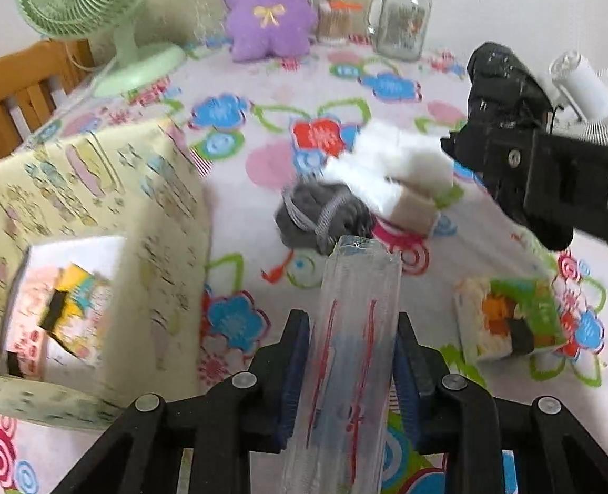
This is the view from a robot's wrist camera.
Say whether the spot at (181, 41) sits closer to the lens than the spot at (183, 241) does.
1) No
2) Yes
1) No
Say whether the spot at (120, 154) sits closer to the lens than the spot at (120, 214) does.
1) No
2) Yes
2) Yes
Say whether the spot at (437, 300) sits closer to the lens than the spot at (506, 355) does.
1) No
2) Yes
1) No
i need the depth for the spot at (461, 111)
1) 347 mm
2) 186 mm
1) 347 mm
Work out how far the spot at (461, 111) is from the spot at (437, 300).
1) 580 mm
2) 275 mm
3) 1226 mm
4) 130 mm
2) 275 mm
